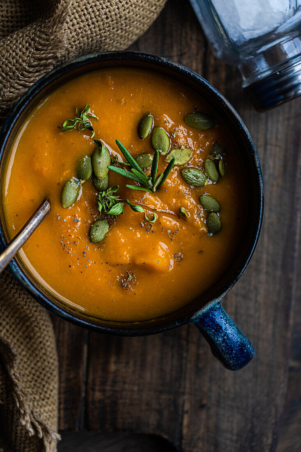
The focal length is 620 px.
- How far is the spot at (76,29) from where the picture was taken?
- 0.330 m
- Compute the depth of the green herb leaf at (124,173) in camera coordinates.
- 0.307 m
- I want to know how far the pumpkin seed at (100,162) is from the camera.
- 0.311 m
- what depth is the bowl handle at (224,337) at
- 0.310 m
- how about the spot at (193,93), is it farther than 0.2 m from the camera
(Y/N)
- Y
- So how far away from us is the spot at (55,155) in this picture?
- 0.313 m
